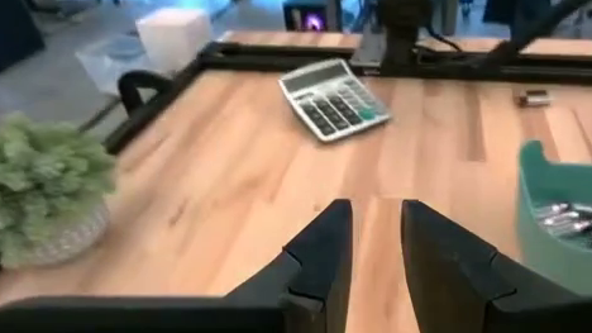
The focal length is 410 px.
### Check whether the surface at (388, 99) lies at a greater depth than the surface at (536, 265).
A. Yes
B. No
A. Yes

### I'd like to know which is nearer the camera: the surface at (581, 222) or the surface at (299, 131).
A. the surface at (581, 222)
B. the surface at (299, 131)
A. the surface at (581, 222)

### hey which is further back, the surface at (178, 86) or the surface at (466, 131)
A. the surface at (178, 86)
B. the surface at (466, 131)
A. the surface at (178, 86)

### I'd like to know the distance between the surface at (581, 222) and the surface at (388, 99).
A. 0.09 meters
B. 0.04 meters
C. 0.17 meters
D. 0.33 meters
D. 0.33 meters

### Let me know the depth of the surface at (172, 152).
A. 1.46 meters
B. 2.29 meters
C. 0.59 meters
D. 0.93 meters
C. 0.59 meters

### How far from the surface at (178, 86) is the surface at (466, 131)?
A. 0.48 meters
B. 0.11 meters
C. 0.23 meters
A. 0.48 meters

